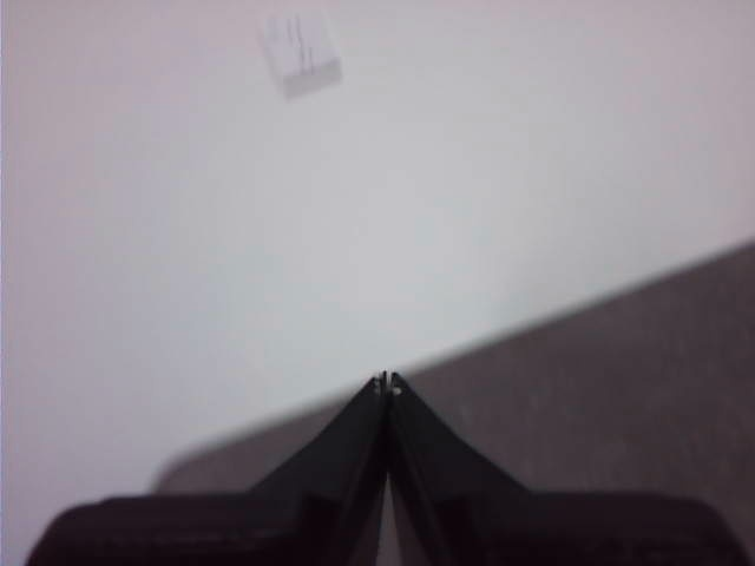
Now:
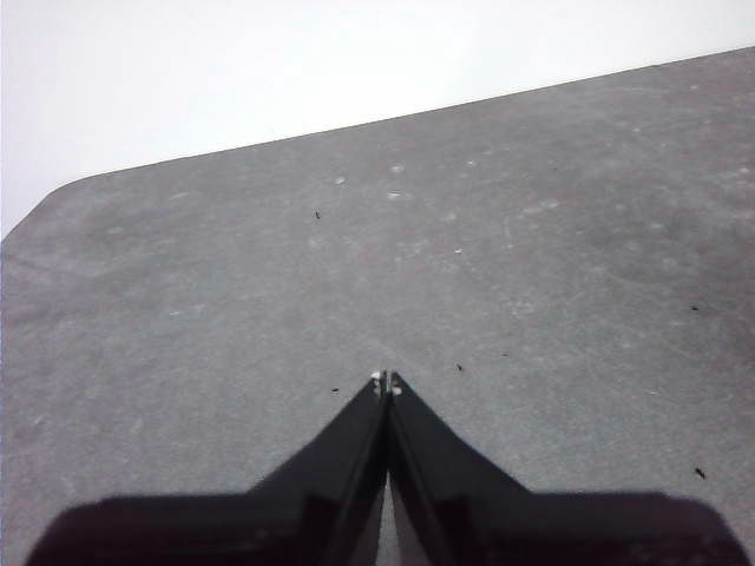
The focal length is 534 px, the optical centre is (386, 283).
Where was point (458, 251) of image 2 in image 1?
hidden
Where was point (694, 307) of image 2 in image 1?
out of view
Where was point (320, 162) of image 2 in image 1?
hidden
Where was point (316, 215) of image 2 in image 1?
hidden
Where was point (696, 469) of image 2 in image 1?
out of view
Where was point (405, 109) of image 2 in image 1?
[461, 350]
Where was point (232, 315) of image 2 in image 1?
out of view
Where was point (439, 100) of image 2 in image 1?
[490, 338]
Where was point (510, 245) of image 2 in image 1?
hidden
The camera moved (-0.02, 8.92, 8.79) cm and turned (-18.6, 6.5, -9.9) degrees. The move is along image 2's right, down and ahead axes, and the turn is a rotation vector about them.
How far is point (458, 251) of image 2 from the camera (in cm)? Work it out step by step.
Match in image 1: hidden, so can't triangulate
Depth by eye ~ 42.4 cm
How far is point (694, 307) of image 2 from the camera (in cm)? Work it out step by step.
Match in image 1: out of view, so can't triangulate
Depth by eye ~ 32.8 cm
